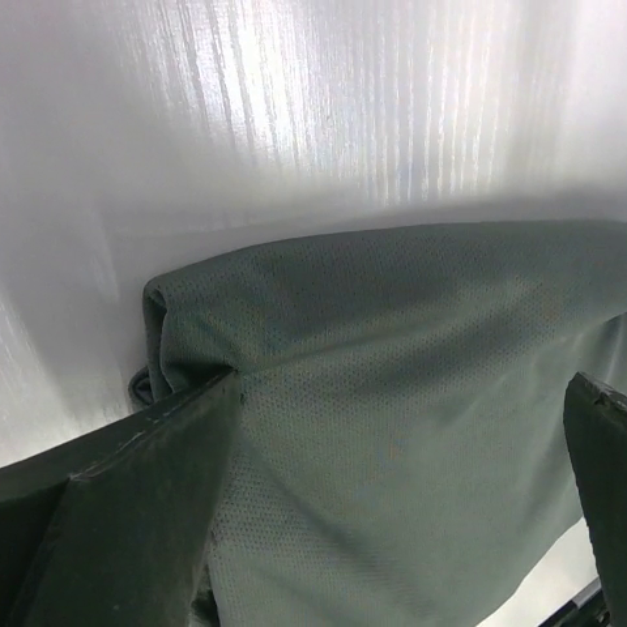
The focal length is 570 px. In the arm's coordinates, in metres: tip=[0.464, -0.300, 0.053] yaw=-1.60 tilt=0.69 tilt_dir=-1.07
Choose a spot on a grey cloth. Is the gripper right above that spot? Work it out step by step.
Grey cloth: pixel (406, 336)
Where the gripper would land: (366, 361)
Error right in the picture ≈ 0.013 m
Error up in the picture ≈ 0.004 m
Picture right, in the arm's axes = (cos(yaw), sin(yaw)) = (cos(-1.60), sin(-1.60)) = (-0.029, -1.000)
Picture up, in the arm's axes = (-sin(yaw), cos(yaw)) = (1.000, -0.029)
Move = error right × picture right + error up × picture up = 0.013 × (-0.029, -1.000) + 0.004 × (1.000, -0.029) = (0.004, -0.013) m
Goal = tip + move = (0.464, -0.300) + (0.004, -0.013) = (0.468, -0.313) m
Distance to move = √(0.004² + (-0.013)²) = 0.014 m
Lined up (within 0.02 m)? 0.014 < 0.02, so yes
